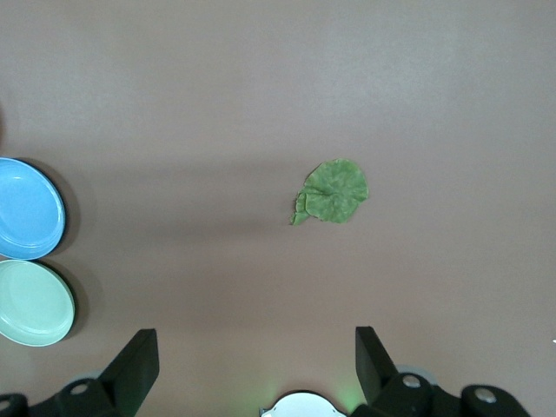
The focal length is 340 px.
farther from camera (the surface at (x=150, y=55) vs the surface at (x=104, y=222))	The surface at (x=104, y=222).
measured depth of the surface at (x=248, y=260)	63.4 cm.
depth of the surface at (x=437, y=29)	50.5 cm.
Distance (the surface at (x=232, y=364), the surface at (x=150, y=55))	61.0 cm.
the surface at (x=378, y=183) depth from viewpoint	57.6 cm.
direct distance the surface at (x=378, y=183)–the surface at (x=437, y=29)	24.9 cm.
range the surface at (x=248, y=260) to the surface at (x=426, y=138)	37.7 cm.
the surface at (x=232, y=364) depth	70.2 cm.
